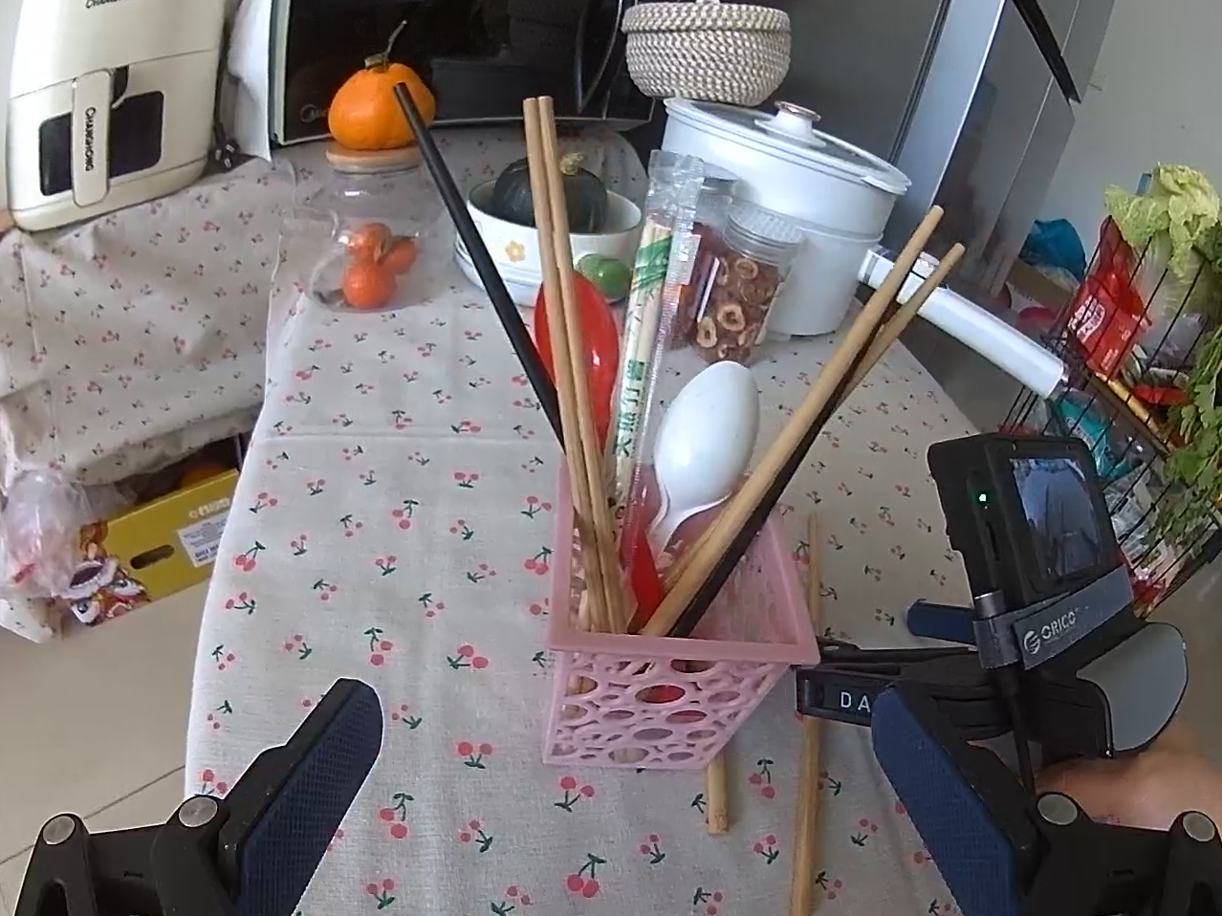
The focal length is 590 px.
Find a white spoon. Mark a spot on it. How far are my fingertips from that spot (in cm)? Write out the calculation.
Where the fingertips would meet: pixel (630, 669), depth ≈ 13.1 cm
White spoon: pixel (704, 443), depth ≈ 19.4 cm
Forward = object depth - fingertip depth = 19.4 - 13.1 = 6.3 cm
Right of the fingertips ≈ 2.4 cm
Down from the fingertips ≈ -5.9 cm
Distance = √(forward² + right² + down²) = √(6.3² + 2.4² + (-5.9)²) = 9.0 cm
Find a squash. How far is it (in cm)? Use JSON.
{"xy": [363, 110], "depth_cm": 31.5}
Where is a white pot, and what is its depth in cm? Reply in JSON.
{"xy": [831, 187], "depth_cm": 38.9}
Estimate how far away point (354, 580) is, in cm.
25.9
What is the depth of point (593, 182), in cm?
43.8
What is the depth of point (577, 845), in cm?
20.0
